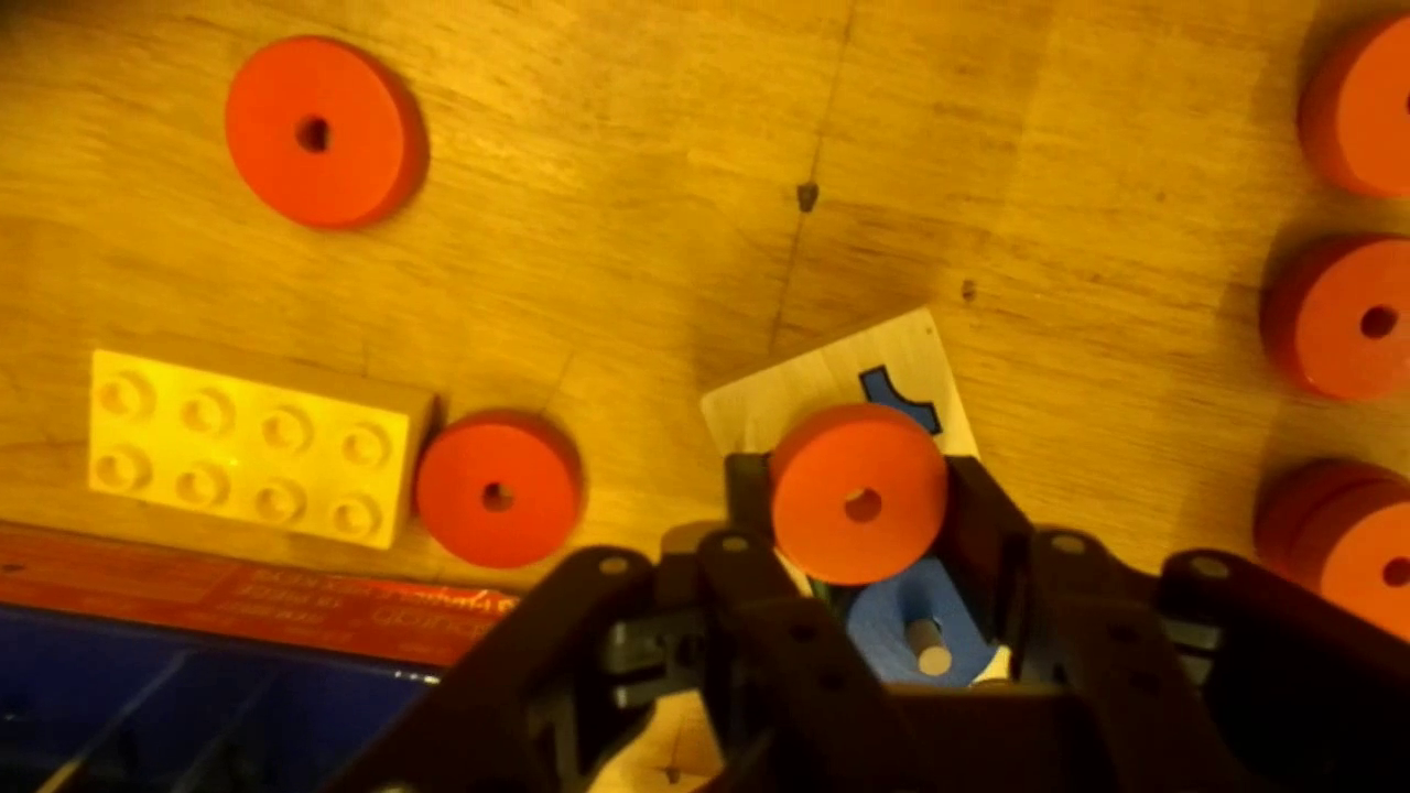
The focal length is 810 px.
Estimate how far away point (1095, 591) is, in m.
0.11
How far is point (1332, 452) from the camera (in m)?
0.19
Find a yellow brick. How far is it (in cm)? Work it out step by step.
Position in the image: (237, 436)
Opposite edges: (233, 518), (267, 359)
Span in pixels = √((267 - 233)² + (518 - 359)²) = 163 px
Real span ≈ 3.5 cm
Depth = focal length · real span / span in pixels = 810 · 3.5 / 163 = 17.4 cm
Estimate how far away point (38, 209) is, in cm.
17.4
